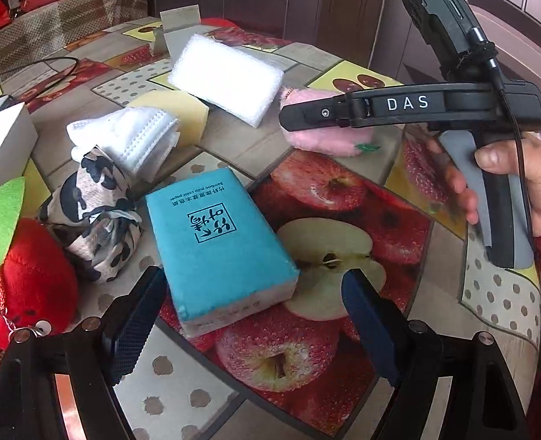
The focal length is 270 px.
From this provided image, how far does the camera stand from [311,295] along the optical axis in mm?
128

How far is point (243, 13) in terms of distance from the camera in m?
0.591

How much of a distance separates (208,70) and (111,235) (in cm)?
15.1

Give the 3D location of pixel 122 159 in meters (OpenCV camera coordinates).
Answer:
(-0.081, -0.033, 0.127)

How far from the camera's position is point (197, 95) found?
19.2cm

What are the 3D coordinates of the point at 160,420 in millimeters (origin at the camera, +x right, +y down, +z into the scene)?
(-45, 88, 83)

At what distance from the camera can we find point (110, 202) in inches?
4.15

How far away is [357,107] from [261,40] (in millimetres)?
327

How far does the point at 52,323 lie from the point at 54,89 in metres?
0.340

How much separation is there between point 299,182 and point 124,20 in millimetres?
696

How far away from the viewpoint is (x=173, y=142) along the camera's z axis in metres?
0.149

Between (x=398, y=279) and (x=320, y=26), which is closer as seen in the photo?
(x=398, y=279)

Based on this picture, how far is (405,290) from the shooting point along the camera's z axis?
0.136 meters

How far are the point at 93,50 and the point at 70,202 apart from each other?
1.384 ft

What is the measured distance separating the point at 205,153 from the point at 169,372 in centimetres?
14.4

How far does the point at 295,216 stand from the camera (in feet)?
0.516

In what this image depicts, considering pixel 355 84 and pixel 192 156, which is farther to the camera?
pixel 355 84

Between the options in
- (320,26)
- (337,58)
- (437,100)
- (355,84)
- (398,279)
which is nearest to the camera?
(437,100)

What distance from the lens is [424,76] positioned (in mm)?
456

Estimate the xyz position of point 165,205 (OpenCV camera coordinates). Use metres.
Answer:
(-0.049, -0.006, 0.117)

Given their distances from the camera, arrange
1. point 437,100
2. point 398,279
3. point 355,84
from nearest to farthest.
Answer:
point 437,100 → point 398,279 → point 355,84

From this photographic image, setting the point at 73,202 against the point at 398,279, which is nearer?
the point at 73,202

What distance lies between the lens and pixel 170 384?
9.4 cm
